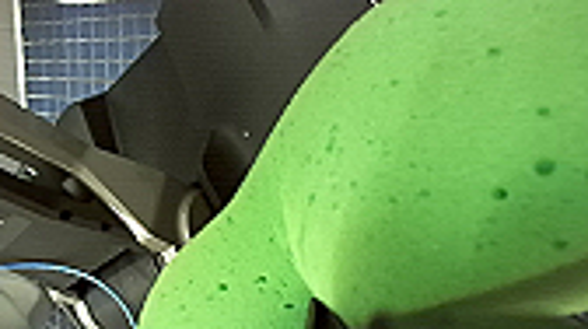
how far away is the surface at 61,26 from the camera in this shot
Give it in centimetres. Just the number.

80.5

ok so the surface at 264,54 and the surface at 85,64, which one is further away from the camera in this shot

surface at 85,64

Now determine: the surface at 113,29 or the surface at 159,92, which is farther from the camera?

surface at 113,29

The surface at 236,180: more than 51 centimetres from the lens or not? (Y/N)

N

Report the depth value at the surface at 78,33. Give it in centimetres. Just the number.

78.8

